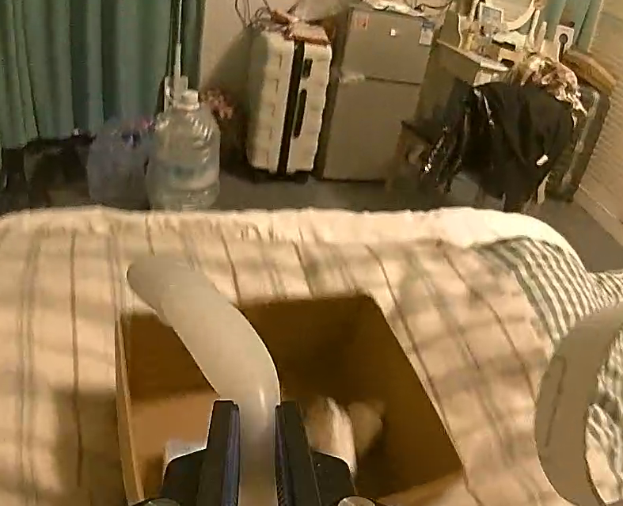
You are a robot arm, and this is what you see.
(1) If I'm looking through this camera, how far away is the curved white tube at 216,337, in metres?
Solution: 0.12
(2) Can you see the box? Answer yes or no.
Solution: yes
